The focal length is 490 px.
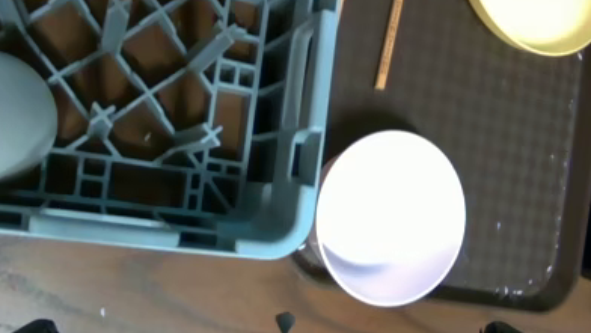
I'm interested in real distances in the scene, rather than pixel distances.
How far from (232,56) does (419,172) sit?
0.159 metres

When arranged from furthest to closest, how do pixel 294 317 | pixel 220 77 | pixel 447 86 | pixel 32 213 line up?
pixel 447 86 → pixel 294 317 → pixel 220 77 → pixel 32 213

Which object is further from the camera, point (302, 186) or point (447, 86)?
point (447, 86)

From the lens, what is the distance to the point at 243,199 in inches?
12.68

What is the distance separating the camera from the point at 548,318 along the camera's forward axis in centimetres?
46.4

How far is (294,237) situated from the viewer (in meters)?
0.253

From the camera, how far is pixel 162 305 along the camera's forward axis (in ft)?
1.052

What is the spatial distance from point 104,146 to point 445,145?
0.270 m

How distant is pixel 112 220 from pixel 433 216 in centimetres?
23.5

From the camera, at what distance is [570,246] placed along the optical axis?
18.24 inches

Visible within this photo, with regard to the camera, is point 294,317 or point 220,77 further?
point 294,317

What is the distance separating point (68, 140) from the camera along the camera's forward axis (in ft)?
0.941

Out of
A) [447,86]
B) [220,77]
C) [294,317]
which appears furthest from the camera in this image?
[447,86]

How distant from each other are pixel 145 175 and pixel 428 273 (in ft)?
0.688

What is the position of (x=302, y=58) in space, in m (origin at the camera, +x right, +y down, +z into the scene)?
(0.003, -0.061, 0.278)

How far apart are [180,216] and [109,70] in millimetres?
102

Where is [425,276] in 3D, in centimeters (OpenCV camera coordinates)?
(9.3, 7.9, 35.6)

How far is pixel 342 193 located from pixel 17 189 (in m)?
0.218

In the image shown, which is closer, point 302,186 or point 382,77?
point 302,186

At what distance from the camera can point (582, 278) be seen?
48.3 centimetres

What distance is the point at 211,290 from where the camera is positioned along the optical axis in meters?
0.335

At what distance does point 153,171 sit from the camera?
12.09 inches

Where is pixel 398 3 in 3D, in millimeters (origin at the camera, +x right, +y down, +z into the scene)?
(81, -129, 395)
